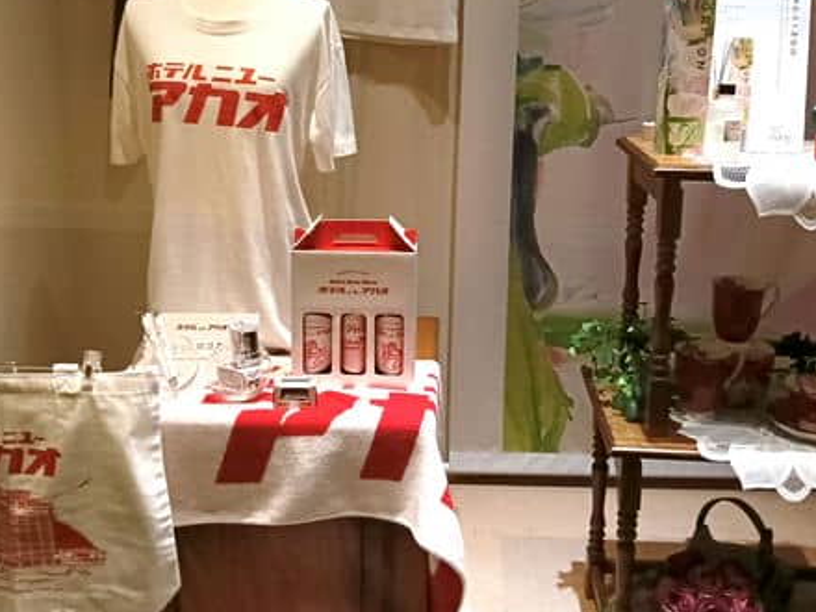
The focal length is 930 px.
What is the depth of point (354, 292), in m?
1.512
